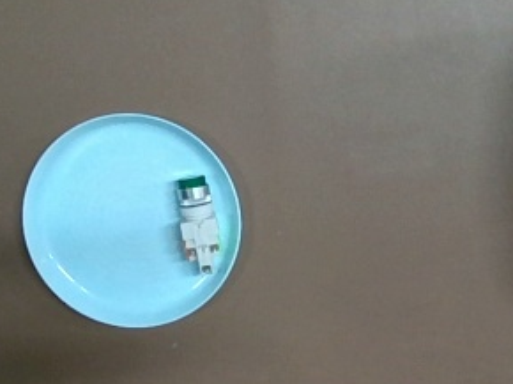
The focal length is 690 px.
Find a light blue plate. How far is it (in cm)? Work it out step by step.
Location: (98, 204)
Endpoints: (23, 220), (241, 220)
Apparent size = 241 - 23 = 218 px
True size ~ 18.6 cm
Depth = focal length * true size / apparent size = 690 * 18.6 / 218 = 58.9 cm
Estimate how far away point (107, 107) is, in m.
0.57
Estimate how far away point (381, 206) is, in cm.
59.6
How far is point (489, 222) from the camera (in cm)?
60.1
